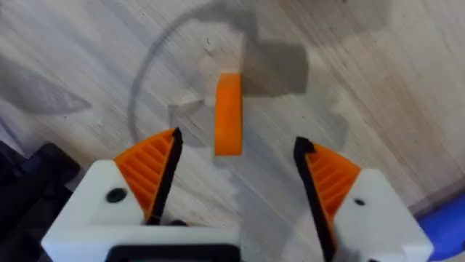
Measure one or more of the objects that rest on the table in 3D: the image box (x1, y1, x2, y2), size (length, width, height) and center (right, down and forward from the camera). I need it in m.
1. orange rectangular block: [214, 73, 242, 156], [0.041, 0.019, 0.088], [-0.002, -0.021, 0.221] m

